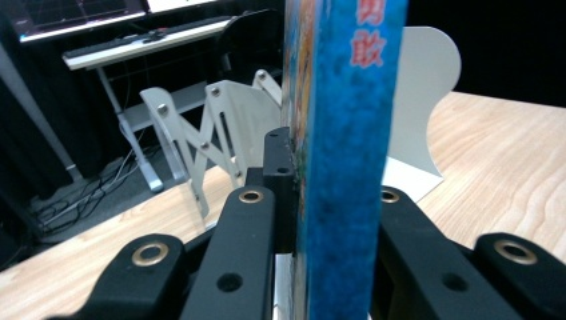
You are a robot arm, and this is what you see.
Operator: Give me the range from the camera to point (112, 211). No need to be exact.
Robot: roughly 5 ft
Operator: Looking at this photo, what's the depth of point (82, 218)? No need to be exact.
Robot: roughly 5 ft
Operator: From this vantage point, how far off is point (51, 87)? No need to be exact.
Robot: roughly 5 ft
Operator: What depth would a depth sensor at the camera report for point (43, 271)? No need to be exact.
Robot: roughly 1 ft
Operator: Estimate the distance that separates point (43, 271) and point (51, 87). No need to be exact.
Robot: roughly 5 ft
